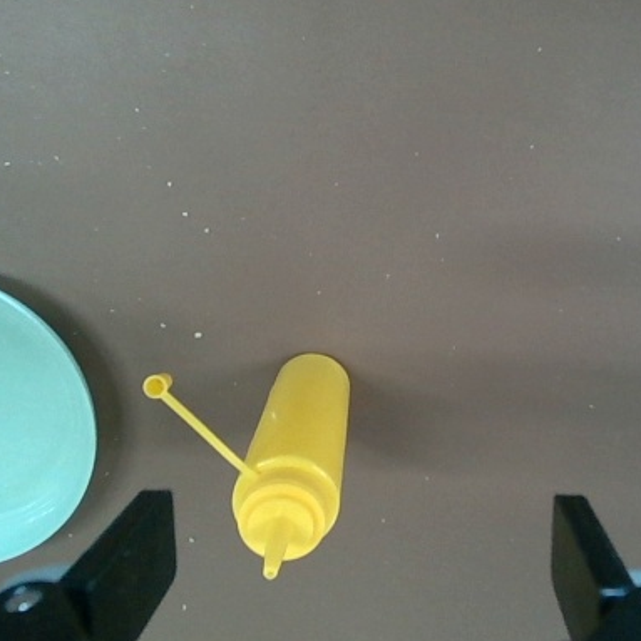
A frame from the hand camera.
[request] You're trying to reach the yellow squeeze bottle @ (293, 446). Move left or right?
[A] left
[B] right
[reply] [A] left
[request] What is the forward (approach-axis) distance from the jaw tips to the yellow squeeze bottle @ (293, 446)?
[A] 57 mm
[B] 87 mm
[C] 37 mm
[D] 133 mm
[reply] [D] 133 mm
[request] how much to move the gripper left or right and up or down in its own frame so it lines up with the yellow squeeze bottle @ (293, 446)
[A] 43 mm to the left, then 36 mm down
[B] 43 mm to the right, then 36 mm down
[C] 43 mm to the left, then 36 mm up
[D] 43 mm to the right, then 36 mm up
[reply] [A] 43 mm to the left, then 36 mm down
